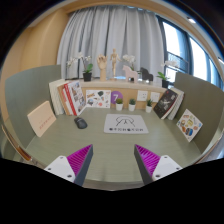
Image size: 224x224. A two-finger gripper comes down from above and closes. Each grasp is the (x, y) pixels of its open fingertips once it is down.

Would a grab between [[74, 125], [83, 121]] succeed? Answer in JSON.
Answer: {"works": true}

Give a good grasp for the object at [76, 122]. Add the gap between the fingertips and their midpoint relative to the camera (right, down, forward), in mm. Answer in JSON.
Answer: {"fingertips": [[74, 125], [87, 122]], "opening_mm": 85, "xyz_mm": [-188, 75, 500]}

